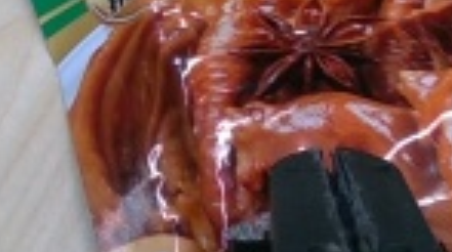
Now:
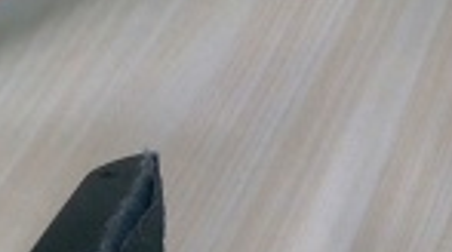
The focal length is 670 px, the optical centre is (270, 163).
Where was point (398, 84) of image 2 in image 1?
out of view
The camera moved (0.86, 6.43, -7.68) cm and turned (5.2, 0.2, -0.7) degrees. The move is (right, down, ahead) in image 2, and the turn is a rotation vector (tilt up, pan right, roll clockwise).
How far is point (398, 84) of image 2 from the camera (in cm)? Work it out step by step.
In image 1: out of view, so can't triangulate
Depth: about 20.0 cm
